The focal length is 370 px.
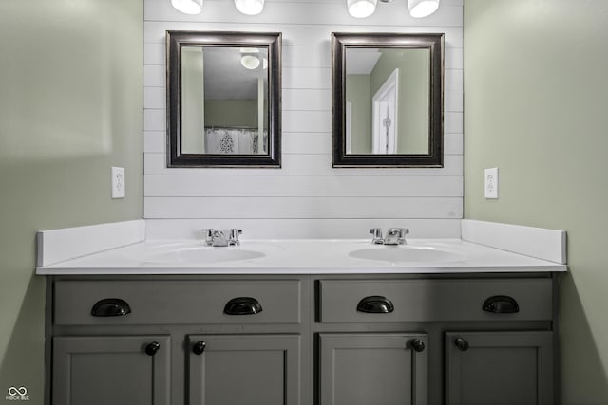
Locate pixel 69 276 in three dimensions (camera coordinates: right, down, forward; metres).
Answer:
(-0.66, 0.21, 1.04)

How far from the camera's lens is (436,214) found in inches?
64.3

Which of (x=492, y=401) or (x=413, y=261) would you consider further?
(x=413, y=261)

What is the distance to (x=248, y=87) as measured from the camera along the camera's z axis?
159cm

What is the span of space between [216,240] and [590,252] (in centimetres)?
122

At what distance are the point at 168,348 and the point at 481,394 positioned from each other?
2.97ft

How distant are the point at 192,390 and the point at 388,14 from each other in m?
1.64

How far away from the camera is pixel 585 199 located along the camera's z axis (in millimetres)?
951

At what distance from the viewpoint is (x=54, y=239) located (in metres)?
1.04

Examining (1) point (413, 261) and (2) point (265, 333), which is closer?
(2) point (265, 333)

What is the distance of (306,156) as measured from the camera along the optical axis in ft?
5.29

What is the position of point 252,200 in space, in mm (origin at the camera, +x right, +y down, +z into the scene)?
(-227, -8, 1601)

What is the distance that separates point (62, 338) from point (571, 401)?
144cm

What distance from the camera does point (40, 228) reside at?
3.32 ft

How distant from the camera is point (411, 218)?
163 cm

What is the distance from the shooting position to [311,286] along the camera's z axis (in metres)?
1.06

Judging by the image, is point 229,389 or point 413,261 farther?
point 413,261

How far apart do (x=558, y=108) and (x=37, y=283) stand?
155 cm

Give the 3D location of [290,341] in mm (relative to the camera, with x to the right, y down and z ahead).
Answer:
(-40, 402, 1052)

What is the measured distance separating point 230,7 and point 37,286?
4.27ft

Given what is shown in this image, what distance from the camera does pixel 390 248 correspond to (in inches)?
58.3
